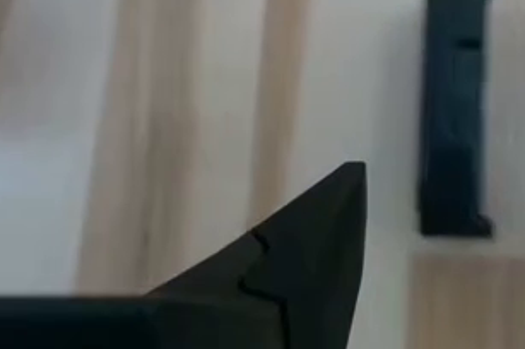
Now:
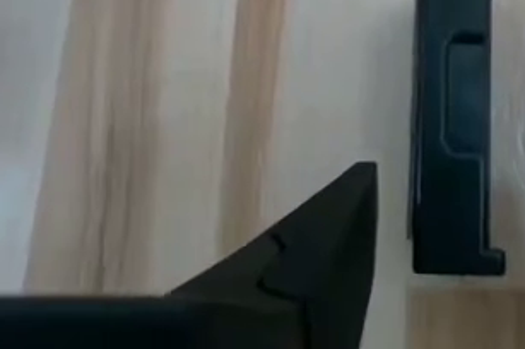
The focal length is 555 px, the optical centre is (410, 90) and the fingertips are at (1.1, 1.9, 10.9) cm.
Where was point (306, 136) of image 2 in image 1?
[326, 122]
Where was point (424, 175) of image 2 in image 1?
[431, 156]
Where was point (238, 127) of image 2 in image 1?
[266, 114]
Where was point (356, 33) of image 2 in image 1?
[370, 33]
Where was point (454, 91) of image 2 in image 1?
[457, 88]
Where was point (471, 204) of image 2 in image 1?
[466, 182]
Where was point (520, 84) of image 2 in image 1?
[513, 79]
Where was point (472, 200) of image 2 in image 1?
[468, 178]
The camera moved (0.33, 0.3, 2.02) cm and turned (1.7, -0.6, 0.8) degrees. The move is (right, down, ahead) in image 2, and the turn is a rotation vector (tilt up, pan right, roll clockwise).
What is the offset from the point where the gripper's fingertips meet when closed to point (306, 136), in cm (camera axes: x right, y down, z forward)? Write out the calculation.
Same point in image 1: (326, 122)
Lens distortion: small
Corrected for the turn = (326, 122) rotated by (-1.7, 0.6, -0.8) degrees = (332, 140)
Parallax in x = 332 - 306 = 26 px
Pixels from centre = 332 - 410 = -78 px
Depth = (focal length * move right - pixels from centre * move ahead) / parallax = (555 * 0.33 - (-78) * 2.02) / 26 = (183.15 - (-157.56)) / 26 = 340.71 / 26 = 13.1 cm
Right of the camera = (x - centre x) * depth / focal length = (306 - 410) * 13.1 / 555 = -2.5 cm
Down from the camera = (y - centre y) * depth / focal length = (136 - 90) * 13.1 / 555 = 1.1 cm
Offset = (right, down, depth) - fingertips = (-2.5, 1.1, 13.1) - (1.1, 1.9, 10.9) = (-3.6, -0.8, 2.2) cm
Between the fingers? no
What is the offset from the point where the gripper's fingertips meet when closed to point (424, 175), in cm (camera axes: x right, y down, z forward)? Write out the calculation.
Same point in image 1: (431, 156)
Lens distortion: small
Corrected for the turn = (431, 156) rotated by (-1.7, 0.6, -0.8) degrees = (438, 172)
Parallax in x = 438 - 424 = 14 px
Pixels from centre = 438 - 410 = 28 px
Depth = (focal length * move right - pixels from centre * move ahead) / parallax = (555 * 0.33 - 28 * 2.02) / 14 = (183.15 - 56.56) / 14 = 126.59 / 14 = 9.0 cm
Right of the camera = (x - centre x) * depth / focal length = (424 - 410) * 9.0 / 555 = 0.2 cm
Down from the camera = (y - centre y) * depth / focal length = (175 - 90) * 9.0 / 555 = 1.4 cm
Offset = (right, down, depth) - fingertips = (0.2, 1.4, 9.0) - (1.1, 1.9, 10.9) = (-0.9, -0.5, -1.9) cm
Between the fingers? maybe
